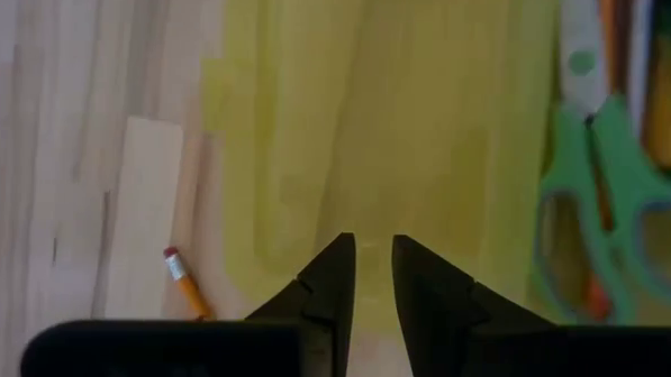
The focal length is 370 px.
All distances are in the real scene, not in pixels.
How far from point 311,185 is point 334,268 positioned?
4.81 inches

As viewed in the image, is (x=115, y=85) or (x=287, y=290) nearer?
(x=287, y=290)

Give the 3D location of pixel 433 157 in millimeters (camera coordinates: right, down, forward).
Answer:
(49, -15, 181)

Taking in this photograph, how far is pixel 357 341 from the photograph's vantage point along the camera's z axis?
200mm

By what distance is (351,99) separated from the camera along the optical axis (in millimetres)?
190

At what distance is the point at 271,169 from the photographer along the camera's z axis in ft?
0.68

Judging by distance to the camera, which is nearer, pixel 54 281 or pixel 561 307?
pixel 561 307

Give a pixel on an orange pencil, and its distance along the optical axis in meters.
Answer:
[184,281], 0.224 meters

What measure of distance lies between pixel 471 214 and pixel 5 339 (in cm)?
34.4

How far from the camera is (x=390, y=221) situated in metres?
0.19

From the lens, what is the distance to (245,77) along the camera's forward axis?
8.12 inches

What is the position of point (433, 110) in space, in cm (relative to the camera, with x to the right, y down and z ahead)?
(4.8, -3.9, 17.9)

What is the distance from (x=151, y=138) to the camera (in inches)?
8.93

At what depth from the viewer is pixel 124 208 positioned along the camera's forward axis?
0.775ft

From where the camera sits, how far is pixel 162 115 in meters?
0.22

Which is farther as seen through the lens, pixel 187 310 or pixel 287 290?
pixel 187 310

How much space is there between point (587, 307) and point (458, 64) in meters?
0.13

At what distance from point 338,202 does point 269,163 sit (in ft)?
0.15
